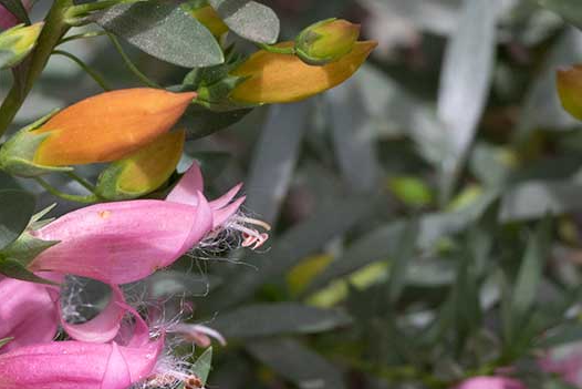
- the pink tubular flower seen at (142, 233) depth from viewpoint: 220 millimeters.
- measured distance the pink tubular flower seen at (142, 233) to the orange flower bud seen at (108, 126): 15 millimeters.
- the orange flower bud seen at (108, 126) range from camera: 214 millimeters.
- the spot at (170, 236) depth value: 219 millimeters.
- the spot at (38, 295) / the spot at (167, 239) distance: 27 millimeters.
- camera range to the spot at (167, 239): 219 millimeters.
- the spot at (38, 295) distance from viewpoint: 239 millimeters.
